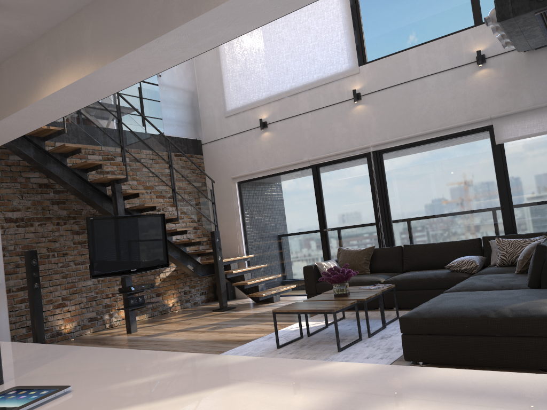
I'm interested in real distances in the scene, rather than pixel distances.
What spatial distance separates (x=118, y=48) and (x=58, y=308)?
14.4 ft

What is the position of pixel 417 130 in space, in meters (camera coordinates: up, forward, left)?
(1.11, 6.41, -1.96)

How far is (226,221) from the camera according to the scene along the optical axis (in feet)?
27.8

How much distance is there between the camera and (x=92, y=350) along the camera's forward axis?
158 centimetres

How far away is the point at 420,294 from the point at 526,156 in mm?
2206

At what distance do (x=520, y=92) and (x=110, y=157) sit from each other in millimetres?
5643

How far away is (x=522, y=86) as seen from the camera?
5.66 meters

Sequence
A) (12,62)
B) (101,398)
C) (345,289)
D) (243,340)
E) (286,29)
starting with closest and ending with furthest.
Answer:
(101,398)
(12,62)
(345,289)
(243,340)
(286,29)

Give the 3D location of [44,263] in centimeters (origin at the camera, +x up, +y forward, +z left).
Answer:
(-67, 611, 295)

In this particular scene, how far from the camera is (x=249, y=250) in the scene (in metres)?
8.28

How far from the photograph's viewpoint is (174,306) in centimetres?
775

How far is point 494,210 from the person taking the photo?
596 centimetres

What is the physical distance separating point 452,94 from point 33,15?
16.2ft

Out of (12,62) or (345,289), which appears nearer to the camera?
(12,62)

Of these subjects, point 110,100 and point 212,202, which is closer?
point 110,100

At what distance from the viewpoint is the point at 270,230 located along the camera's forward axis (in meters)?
8.00

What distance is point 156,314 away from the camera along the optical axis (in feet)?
24.4

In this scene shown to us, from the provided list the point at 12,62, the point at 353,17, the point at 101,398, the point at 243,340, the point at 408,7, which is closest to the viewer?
the point at 101,398

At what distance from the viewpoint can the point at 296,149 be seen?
7566 millimetres

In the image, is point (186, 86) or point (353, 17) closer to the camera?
point (353, 17)

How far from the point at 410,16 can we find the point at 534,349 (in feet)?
16.7

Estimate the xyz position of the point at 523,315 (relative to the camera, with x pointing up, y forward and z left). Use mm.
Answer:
(-625, 2860, -1508)

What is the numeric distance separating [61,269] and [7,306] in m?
0.80
